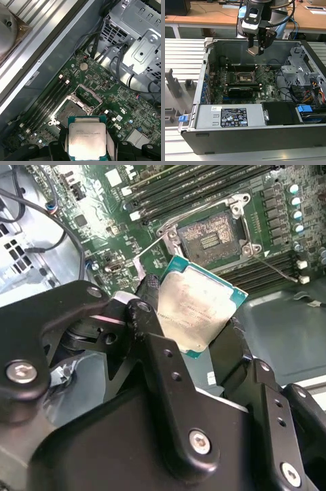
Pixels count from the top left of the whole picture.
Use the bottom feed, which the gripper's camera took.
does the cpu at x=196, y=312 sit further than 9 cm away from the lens Yes
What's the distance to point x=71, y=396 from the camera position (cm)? About 33 cm
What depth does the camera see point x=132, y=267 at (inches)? About 13 in
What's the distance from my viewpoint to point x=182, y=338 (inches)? About 6 in
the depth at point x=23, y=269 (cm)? About 31 cm
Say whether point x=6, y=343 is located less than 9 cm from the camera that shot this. Yes
